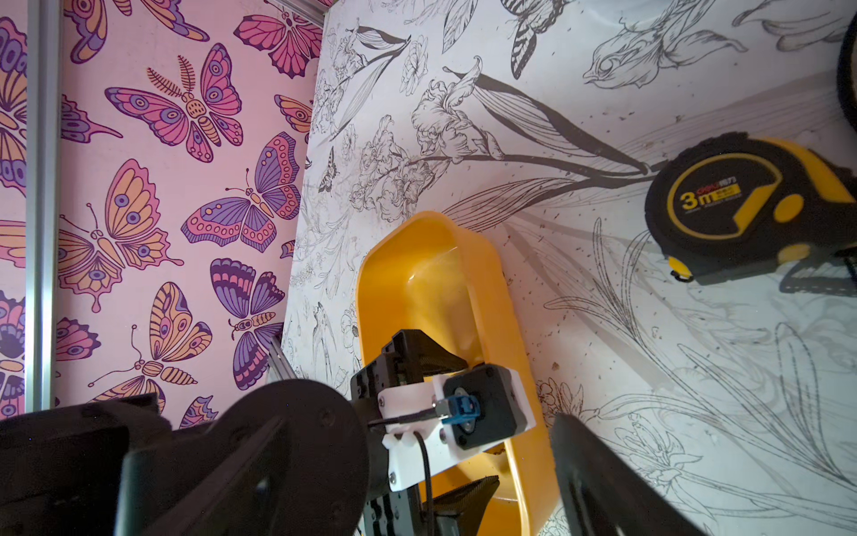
[request] In the wrist cam view, is the black tape measure located at column 751, row 205 up or down from where the gripper points, and by how much, in centimeters?
[reply] 5.0 up
[request] In this wrist-cam shot, is the black tape measure located at column 751, row 205 on the left or the right side of the fingers?
[reply] right
[request] Measured only along the gripper's pointing direction, how far away from the fingertips is the black tape measure located at column 751, row 205, in centimeters? Digits only.
[reply] 6.6
